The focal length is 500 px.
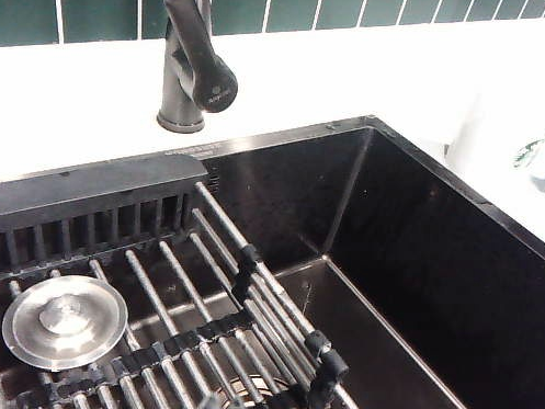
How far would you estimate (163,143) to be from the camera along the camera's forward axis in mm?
482

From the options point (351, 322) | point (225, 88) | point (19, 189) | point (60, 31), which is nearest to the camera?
point (19, 189)

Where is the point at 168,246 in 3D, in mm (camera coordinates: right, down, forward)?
(-99, 40, 472)

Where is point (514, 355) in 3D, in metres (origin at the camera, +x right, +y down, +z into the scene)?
(0.238, 0.149, 0.488)

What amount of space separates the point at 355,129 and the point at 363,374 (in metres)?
0.278

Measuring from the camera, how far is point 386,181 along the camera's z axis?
0.580 metres

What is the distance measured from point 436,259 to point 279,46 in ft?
1.029

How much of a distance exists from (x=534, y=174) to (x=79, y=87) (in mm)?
503

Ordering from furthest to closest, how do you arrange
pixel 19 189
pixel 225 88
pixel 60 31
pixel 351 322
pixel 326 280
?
pixel 326 280 > pixel 351 322 > pixel 60 31 > pixel 225 88 > pixel 19 189

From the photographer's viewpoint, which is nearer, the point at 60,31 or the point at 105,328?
the point at 105,328

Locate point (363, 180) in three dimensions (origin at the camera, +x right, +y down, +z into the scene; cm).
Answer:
(11.1, -2.9, 61.0)

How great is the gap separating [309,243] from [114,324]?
0.331m

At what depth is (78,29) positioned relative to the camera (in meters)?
0.479

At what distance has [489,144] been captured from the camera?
524mm

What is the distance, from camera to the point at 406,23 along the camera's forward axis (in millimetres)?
729

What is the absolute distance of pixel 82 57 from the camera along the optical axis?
0.486 meters

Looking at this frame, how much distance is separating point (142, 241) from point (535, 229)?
383 millimetres

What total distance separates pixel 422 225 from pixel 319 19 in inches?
11.42

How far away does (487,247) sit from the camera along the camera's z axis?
1.614 feet

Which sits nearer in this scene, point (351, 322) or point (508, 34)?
point (351, 322)

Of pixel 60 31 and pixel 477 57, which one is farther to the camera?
pixel 477 57

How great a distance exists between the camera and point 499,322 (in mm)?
496

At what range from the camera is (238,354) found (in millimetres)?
400
